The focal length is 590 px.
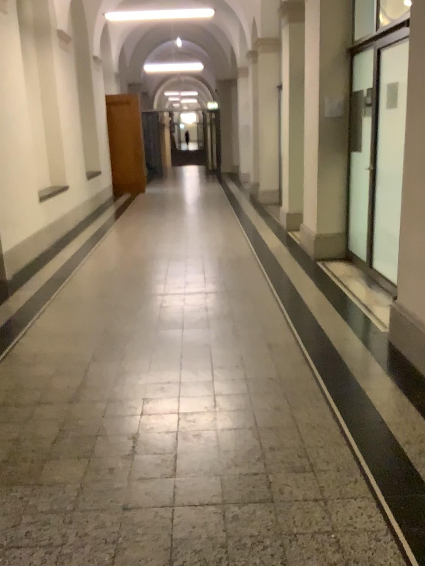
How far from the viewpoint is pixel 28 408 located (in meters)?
3.23

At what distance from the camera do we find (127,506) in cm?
234

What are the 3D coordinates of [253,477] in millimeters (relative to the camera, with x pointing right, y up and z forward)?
(177, -840, 2526)

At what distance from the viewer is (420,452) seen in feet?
8.68

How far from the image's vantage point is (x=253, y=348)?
13.2 feet

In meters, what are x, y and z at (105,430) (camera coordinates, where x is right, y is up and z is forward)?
(-0.54, -0.75, 2.96)

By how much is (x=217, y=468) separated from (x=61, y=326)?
2420mm

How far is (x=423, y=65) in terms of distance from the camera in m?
3.22

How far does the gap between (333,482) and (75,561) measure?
1.09 meters

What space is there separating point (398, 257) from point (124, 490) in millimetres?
2185

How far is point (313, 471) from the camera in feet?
8.36

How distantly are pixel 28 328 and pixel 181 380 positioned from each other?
168cm

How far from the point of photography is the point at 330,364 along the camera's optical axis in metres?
3.70

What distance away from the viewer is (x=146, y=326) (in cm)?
454

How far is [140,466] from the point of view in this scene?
2.63 metres

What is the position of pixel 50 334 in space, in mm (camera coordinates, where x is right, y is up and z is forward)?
(-1233, -391, 4451)
